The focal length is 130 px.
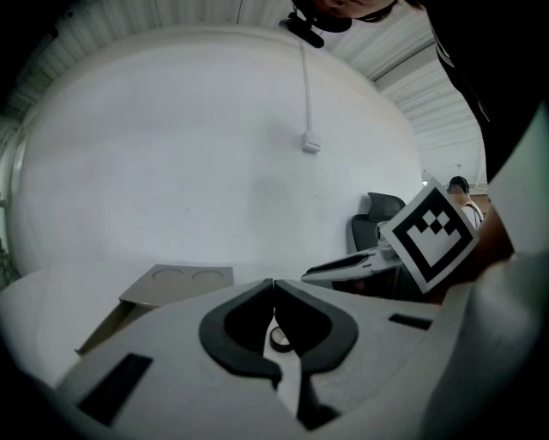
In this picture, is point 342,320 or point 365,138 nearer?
point 342,320

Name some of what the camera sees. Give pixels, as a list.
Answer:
- compact [279, 338]

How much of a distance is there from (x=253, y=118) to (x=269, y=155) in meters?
0.20

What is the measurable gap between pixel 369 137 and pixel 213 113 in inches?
40.68

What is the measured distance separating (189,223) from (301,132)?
2.169 ft

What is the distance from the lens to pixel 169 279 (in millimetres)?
246

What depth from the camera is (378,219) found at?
2.140ft

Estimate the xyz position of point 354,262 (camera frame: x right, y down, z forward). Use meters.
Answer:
(0.118, 0.065, 0.165)

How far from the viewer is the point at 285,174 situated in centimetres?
56.2

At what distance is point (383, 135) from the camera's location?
81.7cm

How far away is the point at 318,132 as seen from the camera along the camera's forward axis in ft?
1.99

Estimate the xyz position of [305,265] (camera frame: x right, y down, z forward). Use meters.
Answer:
(0.162, 0.236, 0.618)

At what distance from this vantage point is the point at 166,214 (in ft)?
1.41

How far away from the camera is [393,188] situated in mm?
862

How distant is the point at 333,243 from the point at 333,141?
1.893 feet

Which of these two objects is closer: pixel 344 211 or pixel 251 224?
pixel 251 224

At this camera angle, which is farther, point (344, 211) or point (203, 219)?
point (344, 211)

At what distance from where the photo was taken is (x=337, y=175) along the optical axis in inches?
25.64
